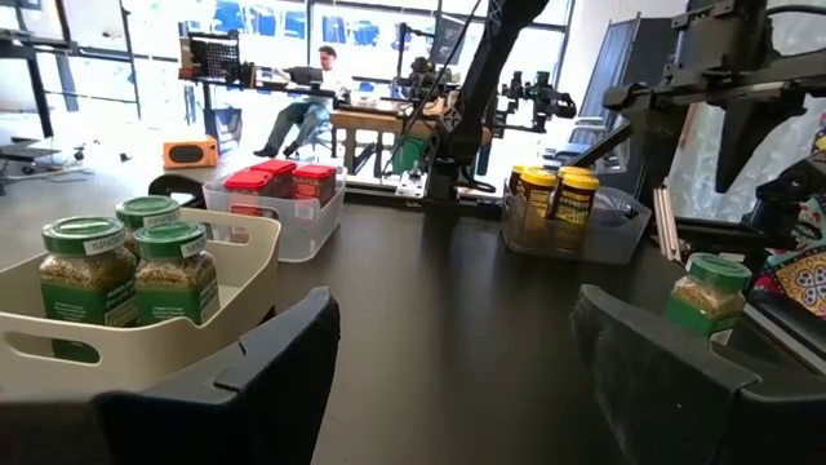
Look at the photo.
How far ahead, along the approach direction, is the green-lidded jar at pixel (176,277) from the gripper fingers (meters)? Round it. 0.18 meters
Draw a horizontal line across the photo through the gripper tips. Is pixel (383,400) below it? yes
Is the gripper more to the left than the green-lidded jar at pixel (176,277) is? no
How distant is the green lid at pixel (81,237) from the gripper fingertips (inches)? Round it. 12 inches
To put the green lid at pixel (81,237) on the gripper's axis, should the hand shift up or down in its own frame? down
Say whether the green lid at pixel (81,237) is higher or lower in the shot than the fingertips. higher
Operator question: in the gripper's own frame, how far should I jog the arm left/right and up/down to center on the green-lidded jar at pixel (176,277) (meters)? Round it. 0.19 meters left / 0.08 meters down
